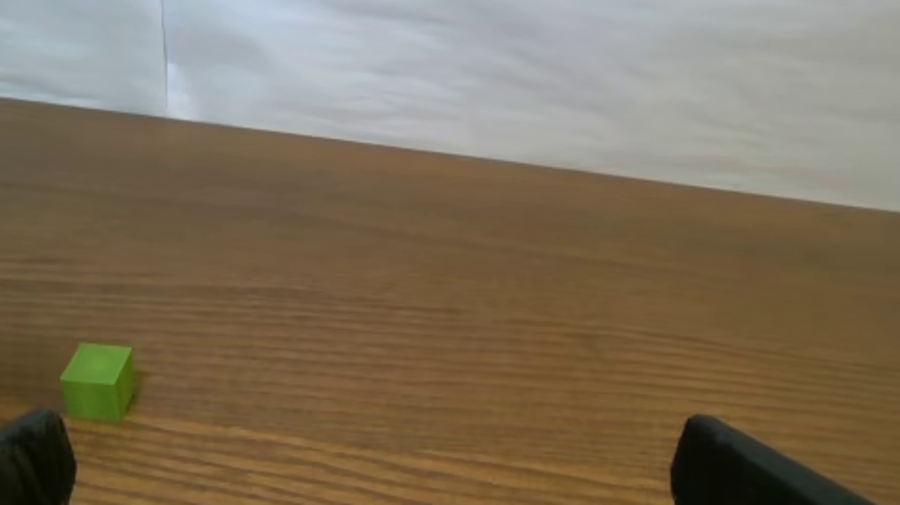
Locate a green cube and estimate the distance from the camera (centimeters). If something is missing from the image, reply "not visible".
(96, 382), 29.8cm

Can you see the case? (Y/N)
N.

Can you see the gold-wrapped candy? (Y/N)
N.

